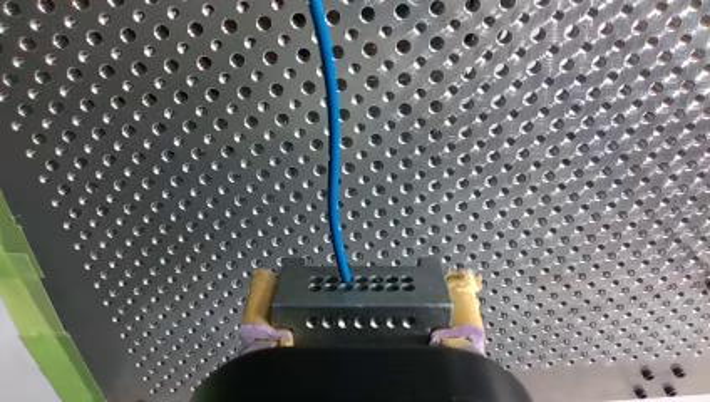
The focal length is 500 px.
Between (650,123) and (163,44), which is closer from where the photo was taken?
(163,44)

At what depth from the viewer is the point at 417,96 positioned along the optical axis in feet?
1.057

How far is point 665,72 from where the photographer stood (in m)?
0.316

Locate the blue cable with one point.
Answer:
[332, 151]

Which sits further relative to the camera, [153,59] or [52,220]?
[52,220]

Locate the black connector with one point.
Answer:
(360, 305)

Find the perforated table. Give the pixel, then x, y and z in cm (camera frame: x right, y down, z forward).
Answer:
[543, 126], at (12.3, -5.9, 33.5)

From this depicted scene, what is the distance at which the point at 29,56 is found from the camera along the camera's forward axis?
0.301 meters

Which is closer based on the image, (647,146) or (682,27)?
(682,27)

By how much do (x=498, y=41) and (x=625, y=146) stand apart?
4.81 inches

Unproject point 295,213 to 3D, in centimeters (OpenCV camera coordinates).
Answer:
(-4.5, -0.1, 37.1)

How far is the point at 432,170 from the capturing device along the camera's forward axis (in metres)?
0.352

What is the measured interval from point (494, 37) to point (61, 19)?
25.2cm

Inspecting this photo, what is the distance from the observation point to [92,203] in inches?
14.27

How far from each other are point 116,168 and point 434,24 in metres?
0.230

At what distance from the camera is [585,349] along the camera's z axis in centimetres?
46.9

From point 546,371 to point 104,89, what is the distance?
1.451 feet

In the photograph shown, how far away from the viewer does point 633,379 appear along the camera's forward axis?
19.49 inches

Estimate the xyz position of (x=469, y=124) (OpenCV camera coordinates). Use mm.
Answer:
(74, -60, 333)

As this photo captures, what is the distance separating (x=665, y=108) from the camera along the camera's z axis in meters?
0.330
